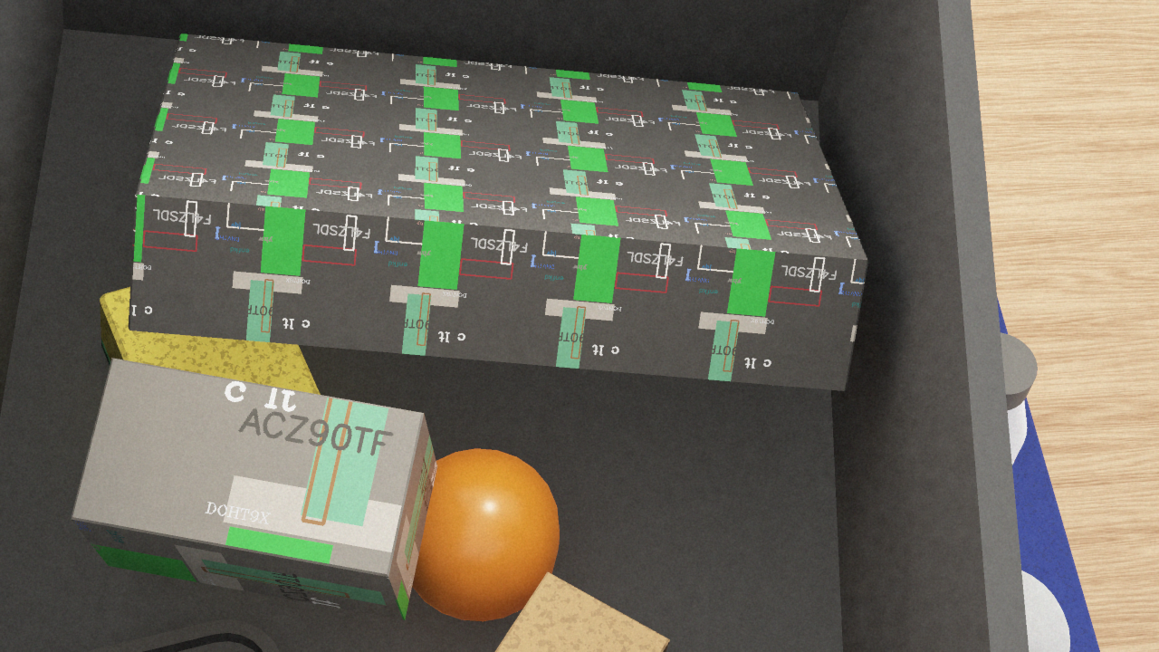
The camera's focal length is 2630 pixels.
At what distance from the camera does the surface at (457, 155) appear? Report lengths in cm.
Depth: 111.4cm.

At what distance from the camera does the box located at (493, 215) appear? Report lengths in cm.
Depth: 105.3cm.

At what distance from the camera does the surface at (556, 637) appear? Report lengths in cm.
Depth: 103.0cm.

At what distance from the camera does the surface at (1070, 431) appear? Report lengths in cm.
Depth: 233.7cm.

